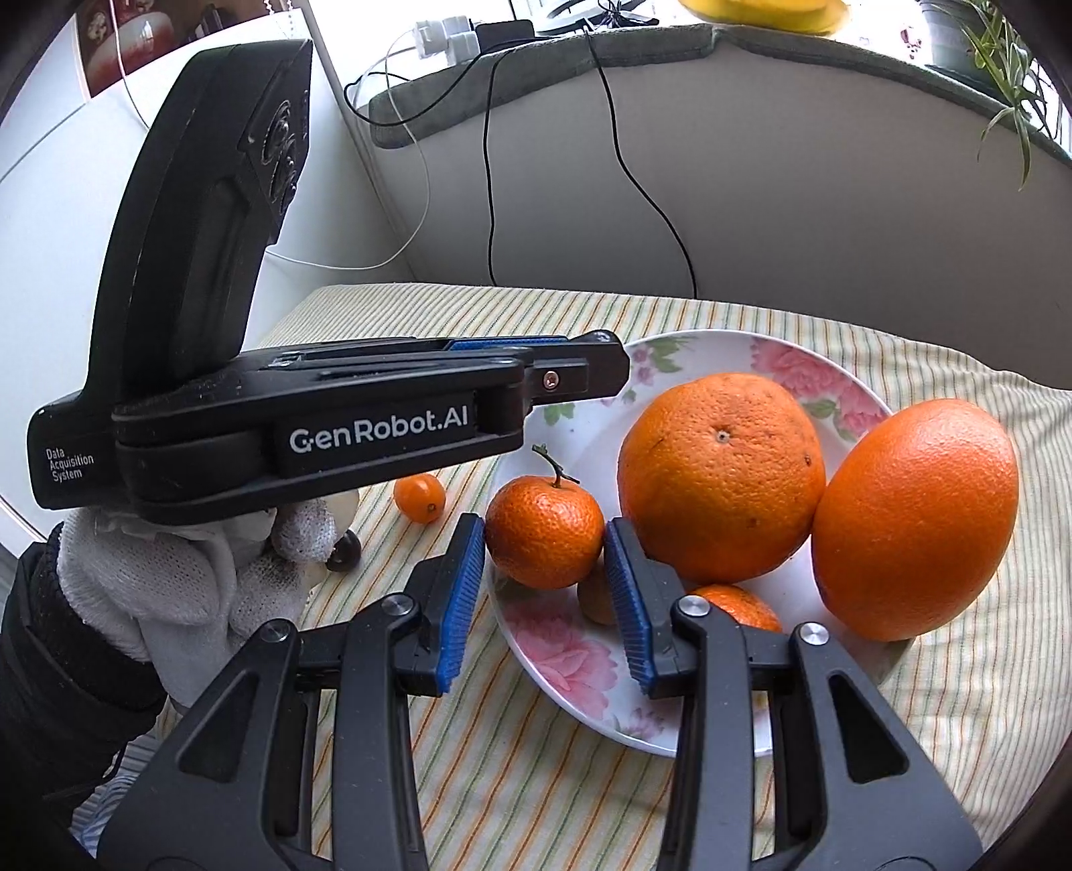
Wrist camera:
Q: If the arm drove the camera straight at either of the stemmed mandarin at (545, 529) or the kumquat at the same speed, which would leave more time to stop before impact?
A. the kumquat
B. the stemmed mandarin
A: A.
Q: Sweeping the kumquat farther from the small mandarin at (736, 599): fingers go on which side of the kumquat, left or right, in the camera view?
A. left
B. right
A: B.
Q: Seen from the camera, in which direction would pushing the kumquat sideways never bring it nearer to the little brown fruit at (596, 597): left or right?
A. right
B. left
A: B.
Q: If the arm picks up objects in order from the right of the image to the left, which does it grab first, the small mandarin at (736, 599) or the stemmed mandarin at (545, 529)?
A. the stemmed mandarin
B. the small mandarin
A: B.
